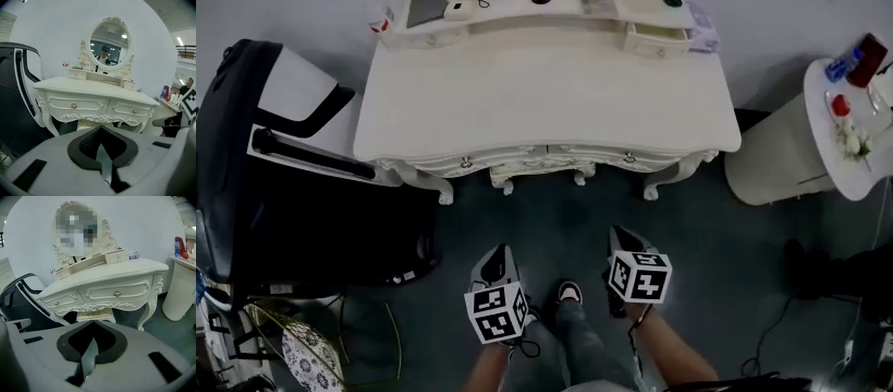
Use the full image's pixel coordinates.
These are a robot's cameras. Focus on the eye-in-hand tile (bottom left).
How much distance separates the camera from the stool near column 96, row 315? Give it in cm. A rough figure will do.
49
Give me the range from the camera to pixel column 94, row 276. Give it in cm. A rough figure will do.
28
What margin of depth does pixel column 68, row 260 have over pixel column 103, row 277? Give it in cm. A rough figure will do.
29
